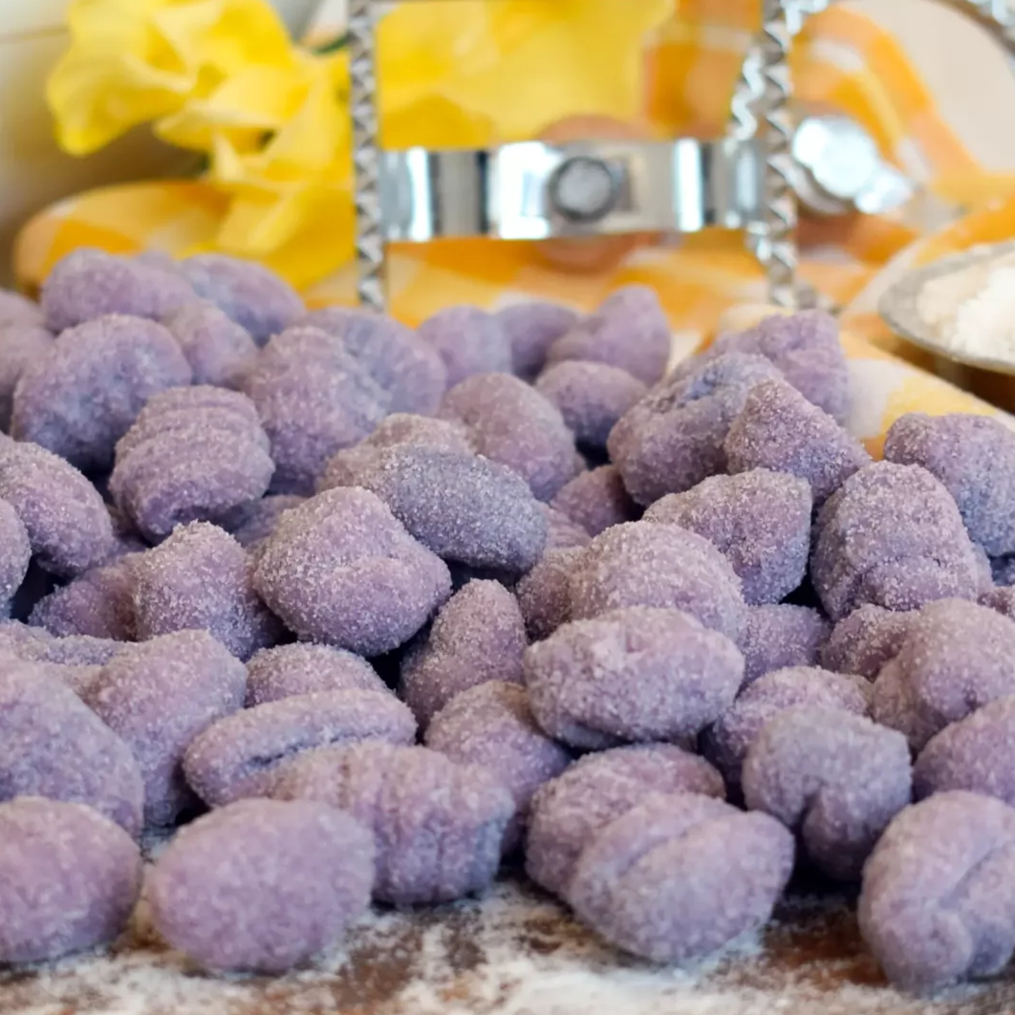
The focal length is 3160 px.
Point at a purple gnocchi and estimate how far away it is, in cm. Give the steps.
Pixel: (410, 814)
Edge pixels: (295, 758), (498, 861)
Apparent size = √((498 - 295)² + (861 - 758)²) = 228 px
Real size ≈ 2.7 cm
Distance = focal length × real size / apparent size = 3160 × 2.7 / 228 = 37.4 cm
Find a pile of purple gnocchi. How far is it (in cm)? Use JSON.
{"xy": [449, 645], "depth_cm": 41.4}
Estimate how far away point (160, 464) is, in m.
0.434
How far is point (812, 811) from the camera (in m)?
0.372
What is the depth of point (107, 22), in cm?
58.0
